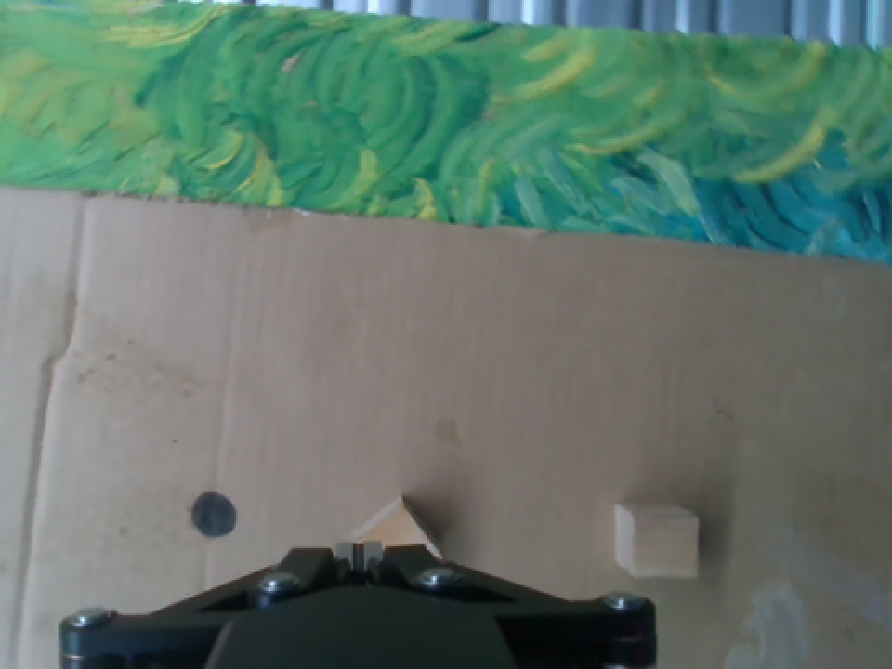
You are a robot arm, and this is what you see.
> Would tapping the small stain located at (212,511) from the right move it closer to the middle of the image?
no
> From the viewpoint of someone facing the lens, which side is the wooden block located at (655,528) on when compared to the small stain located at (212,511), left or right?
left
